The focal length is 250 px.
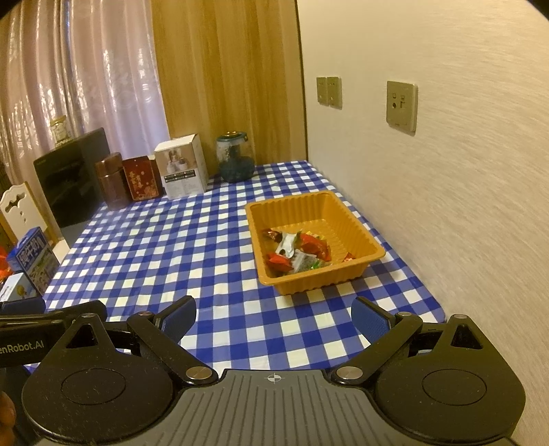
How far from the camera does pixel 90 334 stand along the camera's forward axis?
0.230 feet

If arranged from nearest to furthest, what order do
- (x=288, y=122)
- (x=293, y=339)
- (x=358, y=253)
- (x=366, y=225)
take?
(x=293, y=339) → (x=358, y=253) → (x=366, y=225) → (x=288, y=122)

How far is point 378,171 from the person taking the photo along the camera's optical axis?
51.4 cm

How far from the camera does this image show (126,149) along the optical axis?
1570 millimetres

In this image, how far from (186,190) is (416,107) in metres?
0.72

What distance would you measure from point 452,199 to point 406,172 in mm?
123

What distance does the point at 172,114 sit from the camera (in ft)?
2.62

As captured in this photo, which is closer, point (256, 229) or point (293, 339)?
point (293, 339)

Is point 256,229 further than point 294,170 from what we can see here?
No

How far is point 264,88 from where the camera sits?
81.1 cm

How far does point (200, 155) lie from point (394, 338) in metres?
0.87

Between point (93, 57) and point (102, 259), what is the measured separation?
5.281 feet

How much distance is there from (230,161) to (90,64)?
1.49 metres

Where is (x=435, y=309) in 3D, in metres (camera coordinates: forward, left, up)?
(0.358, -0.284, -0.124)

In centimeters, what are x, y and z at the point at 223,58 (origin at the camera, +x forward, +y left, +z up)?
(72.4, 15.2, 61.4)

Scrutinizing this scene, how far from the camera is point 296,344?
1.169 feet

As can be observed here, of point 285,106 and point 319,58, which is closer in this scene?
point 319,58

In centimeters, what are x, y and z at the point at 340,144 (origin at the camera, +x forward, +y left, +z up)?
(67.0, -20.4, 25.6)

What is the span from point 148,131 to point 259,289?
157.6 centimetres

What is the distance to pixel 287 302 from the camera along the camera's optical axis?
1.405ft

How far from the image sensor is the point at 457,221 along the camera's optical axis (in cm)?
30.5

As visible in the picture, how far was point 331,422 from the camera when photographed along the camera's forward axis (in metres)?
0.04

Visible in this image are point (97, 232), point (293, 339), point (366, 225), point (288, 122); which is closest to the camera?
point (293, 339)
